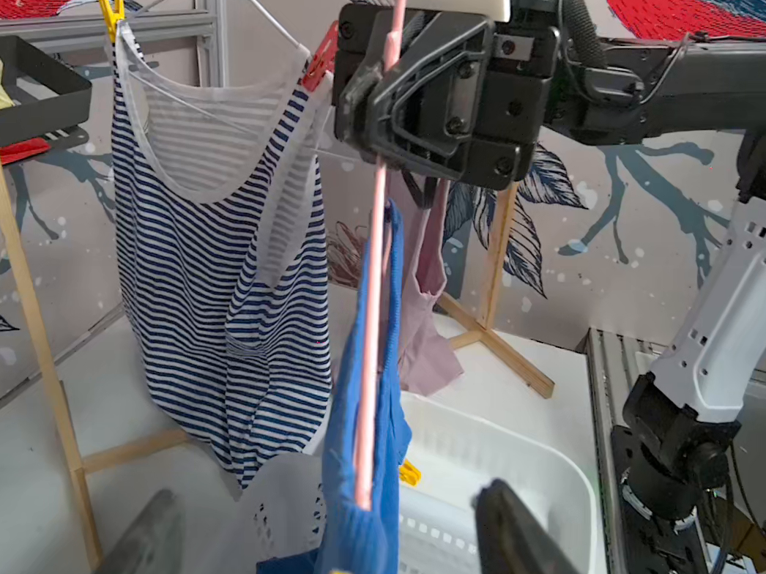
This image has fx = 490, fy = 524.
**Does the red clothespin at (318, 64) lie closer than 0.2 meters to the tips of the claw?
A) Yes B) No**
B

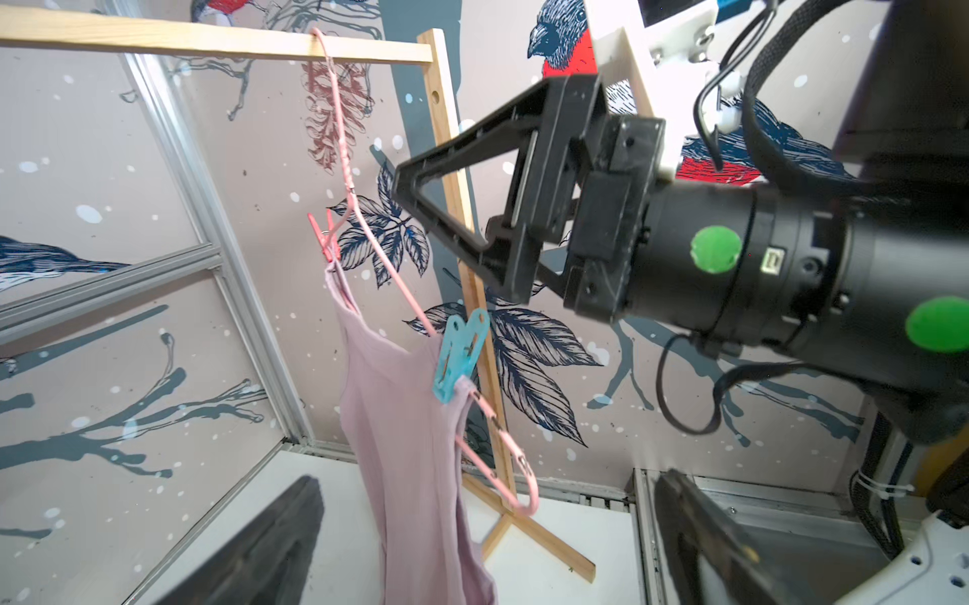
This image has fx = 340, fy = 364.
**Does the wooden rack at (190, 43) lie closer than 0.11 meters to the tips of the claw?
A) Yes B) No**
B

